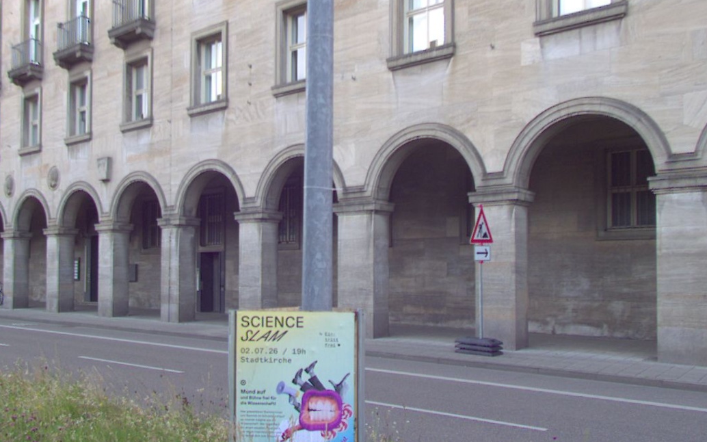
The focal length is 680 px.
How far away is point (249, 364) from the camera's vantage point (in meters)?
12.6

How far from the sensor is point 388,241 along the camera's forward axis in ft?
57.1

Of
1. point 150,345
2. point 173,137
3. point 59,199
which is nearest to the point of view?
point 150,345

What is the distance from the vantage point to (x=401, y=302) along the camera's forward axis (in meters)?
20.4

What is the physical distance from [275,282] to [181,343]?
139 inches

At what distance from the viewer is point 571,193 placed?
17714mm

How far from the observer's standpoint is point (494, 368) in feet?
42.9

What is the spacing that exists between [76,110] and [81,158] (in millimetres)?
2106

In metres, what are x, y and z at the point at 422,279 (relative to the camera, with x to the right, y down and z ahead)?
(1.94, 1.65, 20.03)

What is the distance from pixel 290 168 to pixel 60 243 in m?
11.7

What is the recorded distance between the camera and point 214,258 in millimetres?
26115

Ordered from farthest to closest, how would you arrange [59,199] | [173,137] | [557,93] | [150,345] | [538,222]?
[59,199], [173,137], [538,222], [150,345], [557,93]

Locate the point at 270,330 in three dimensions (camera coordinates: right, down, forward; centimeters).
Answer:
(-237, 303, 1909)

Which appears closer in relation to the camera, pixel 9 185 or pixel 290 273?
pixel 290 273

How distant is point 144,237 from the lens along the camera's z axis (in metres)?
27.8

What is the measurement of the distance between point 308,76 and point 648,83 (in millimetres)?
11575

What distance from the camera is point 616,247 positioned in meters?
17.0

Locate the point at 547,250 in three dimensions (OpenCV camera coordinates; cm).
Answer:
(487, 73, 1796)

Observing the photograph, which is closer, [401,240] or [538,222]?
[538,222]

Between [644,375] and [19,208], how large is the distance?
2466cm

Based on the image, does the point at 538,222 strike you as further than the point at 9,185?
No

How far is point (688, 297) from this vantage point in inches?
508

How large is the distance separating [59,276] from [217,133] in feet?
33.0
